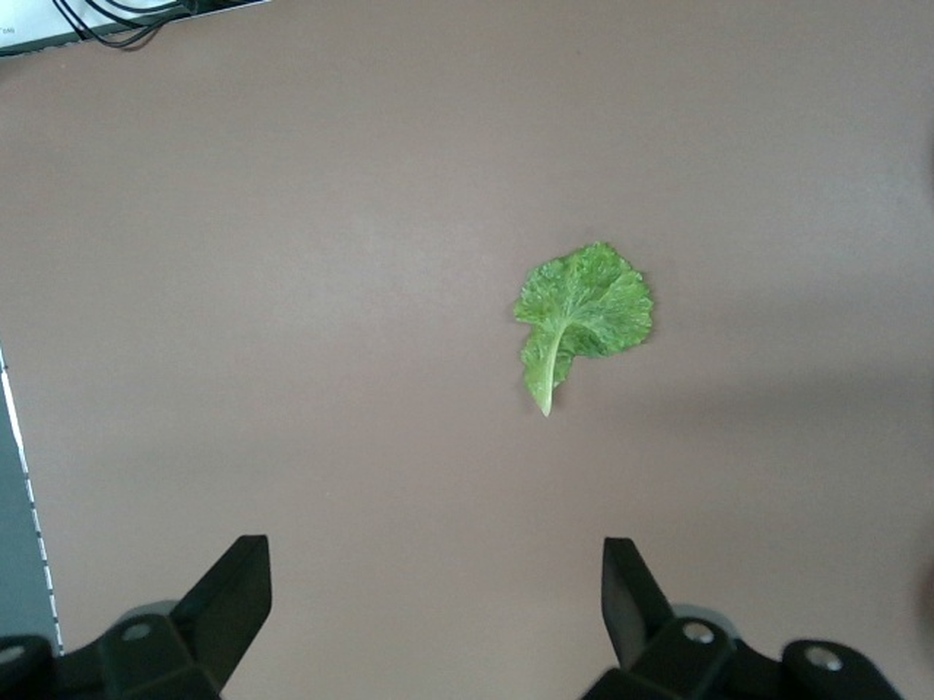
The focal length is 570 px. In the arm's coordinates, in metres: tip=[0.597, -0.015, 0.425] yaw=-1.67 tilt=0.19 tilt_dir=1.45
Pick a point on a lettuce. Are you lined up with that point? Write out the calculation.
Lettuce: at (585, 302)
Where the gripper would land: (537, 383)
Offset right in the image ≈ 0.048 m
Offset up in the image ≈ 0.079 m
Image right, in the arm's axes = (cos(yaw), sin(yaw)) = (cos(-1.67), sin(-1.67)) = (-0.099, -0.995)
Image up, in the arm's axes = (-sin(yaw), cos(yaw)) = (0.995, -0.099)
Move = offset right × image right + offset up × image up = 0.048 × (-0.099, -0.995) + 0.079 × (0.995, -0.099) = (0.074, -0.056) m
New position = tip + move = (0.597, -0.015) + (0.074, -0.056) = (0.671, -0.071) m
Length of the move = √(0.074² + (-0.056)²) = 0.093 m
Lined up (within 0.02 m)? 0.093 ≥ 0.02, so no
